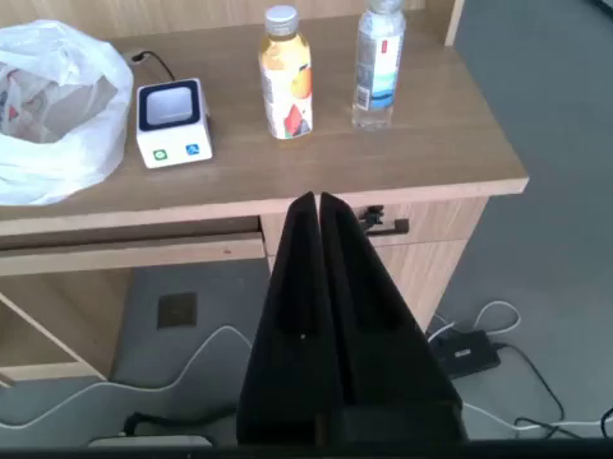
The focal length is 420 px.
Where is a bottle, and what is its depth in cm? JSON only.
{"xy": [284, 50], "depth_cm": 50.4}
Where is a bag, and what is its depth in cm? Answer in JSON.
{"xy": [24, 89], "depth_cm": 68.4}
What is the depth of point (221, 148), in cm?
62.5
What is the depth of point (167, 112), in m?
0.591
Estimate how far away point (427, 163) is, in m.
0.584
